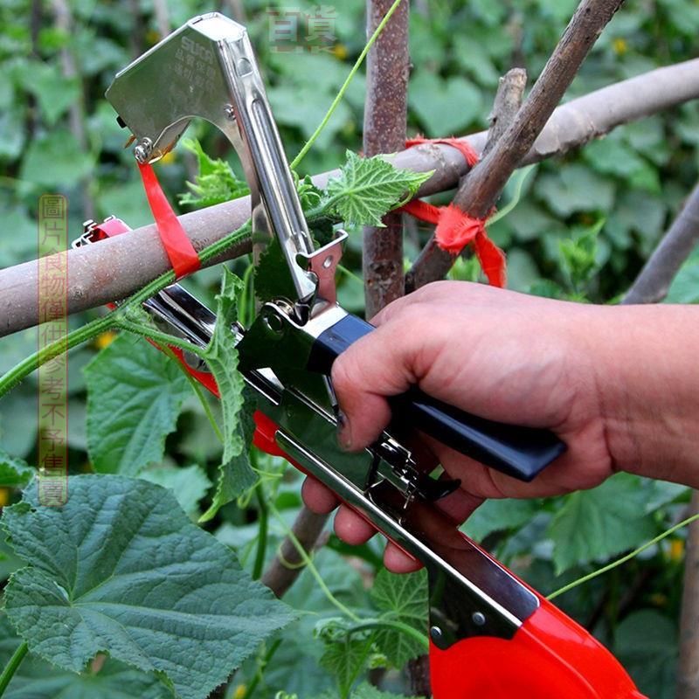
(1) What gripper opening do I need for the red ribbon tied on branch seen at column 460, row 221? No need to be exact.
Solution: 3 cm
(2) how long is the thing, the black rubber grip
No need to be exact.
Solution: 11 cm
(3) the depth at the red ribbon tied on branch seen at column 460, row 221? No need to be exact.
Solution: 68 cm
